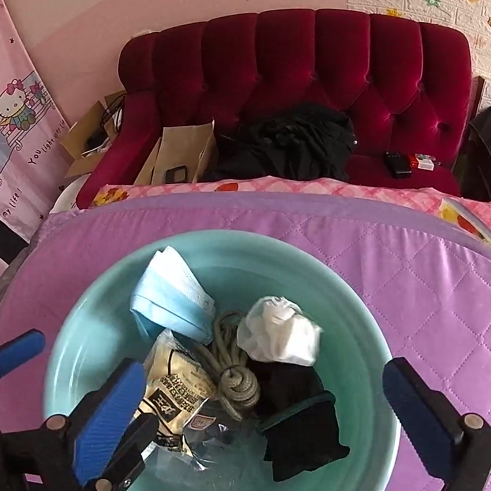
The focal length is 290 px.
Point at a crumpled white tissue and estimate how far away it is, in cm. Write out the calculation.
Location: (279, 336)
Endpoints: (276, 361), (282, 297)
Span in the image = √((282 − 276)² + (361 − 297)²) = 64 px
Physical span ≈ 4.3 cm
Distance = focal length × physical span ÷ span in the image = 290 × 4.3 ÷ 64 = 19.5 cm
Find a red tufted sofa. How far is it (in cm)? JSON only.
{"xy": [319, 74], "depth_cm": 73.9}
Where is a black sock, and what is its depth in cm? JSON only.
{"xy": [300, 420], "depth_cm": 17.2}
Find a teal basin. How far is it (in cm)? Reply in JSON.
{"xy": [366, 341], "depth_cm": 17.2}
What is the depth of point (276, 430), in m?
0.176
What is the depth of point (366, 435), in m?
0.153
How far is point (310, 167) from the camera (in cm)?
74.3
